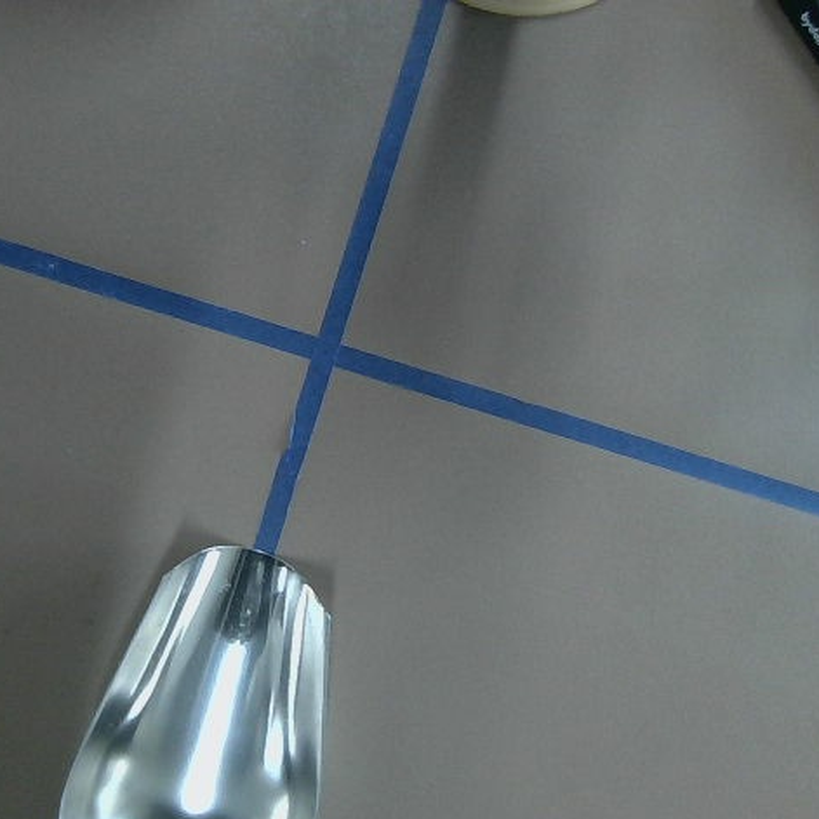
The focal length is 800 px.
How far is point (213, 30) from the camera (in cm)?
33.1
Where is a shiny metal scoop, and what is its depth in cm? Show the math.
Location: (204, 734)
Edge pixels: (109, 687), (324, 702)
Apparent size = √((324 - 109)² + (702 - 687)²) = 216 px
True size ≈ 8.8 cm
Distance = focal length × true size / apparent size = 800 × 8.8 / 216 = 32.6 cm
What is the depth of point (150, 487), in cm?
33.8
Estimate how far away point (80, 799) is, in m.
0.304
